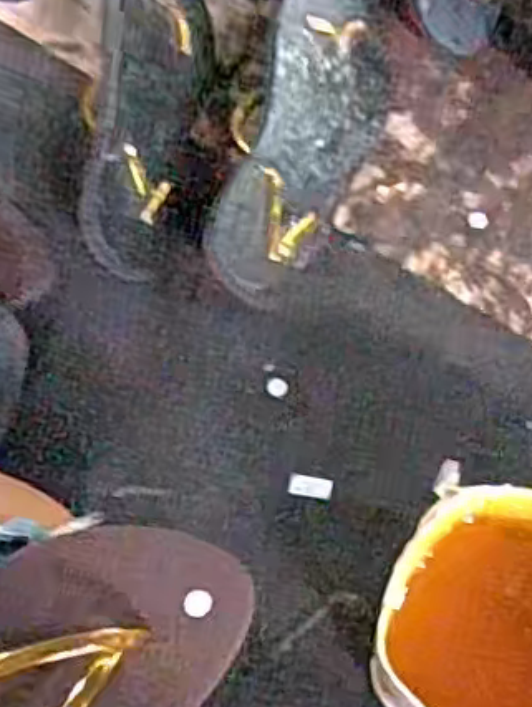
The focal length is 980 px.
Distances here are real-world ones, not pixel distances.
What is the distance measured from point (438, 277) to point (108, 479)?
0.820ft

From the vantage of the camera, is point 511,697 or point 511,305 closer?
point 511,697

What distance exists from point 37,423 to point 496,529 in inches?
11.13

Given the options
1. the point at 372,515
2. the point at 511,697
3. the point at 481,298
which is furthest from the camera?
the point at 481,298

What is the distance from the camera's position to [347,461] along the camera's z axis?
23.15 inches

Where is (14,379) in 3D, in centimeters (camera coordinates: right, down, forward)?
(-15.0, 1.7, 59.9)

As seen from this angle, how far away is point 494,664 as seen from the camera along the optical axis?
1.465ft

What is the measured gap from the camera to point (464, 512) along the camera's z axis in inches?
17.95

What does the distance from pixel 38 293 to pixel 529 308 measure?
1.026 feet

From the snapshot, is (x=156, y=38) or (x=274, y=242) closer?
(x=274, y=242)

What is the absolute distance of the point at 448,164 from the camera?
2.249ft

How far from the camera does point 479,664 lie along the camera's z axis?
1.466 ft

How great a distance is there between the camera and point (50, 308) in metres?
0.626

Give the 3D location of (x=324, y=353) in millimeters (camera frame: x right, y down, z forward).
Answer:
(37, 1, 619)

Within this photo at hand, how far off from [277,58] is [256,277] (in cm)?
15.3

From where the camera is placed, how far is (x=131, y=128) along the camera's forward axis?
648 mm

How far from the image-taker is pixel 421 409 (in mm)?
601

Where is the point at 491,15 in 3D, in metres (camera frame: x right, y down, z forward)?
(0.164, -0.243, 0.718)

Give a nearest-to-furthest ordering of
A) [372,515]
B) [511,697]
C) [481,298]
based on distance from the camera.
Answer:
[511,697] → [372,515] → [481,298]

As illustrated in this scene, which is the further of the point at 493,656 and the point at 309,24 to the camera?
the point at 309,24

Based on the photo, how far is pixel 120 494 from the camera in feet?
1.896

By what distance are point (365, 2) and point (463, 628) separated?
0.461m

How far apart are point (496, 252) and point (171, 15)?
28.0 cm
